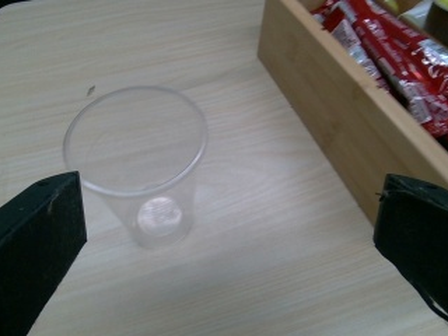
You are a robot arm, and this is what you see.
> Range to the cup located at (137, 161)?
18.8 cm.
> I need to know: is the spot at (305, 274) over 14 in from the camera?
No.
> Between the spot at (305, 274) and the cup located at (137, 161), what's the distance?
13.2 cm.
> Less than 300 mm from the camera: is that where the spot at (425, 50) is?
Yes.
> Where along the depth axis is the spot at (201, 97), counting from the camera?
29.9 cm.
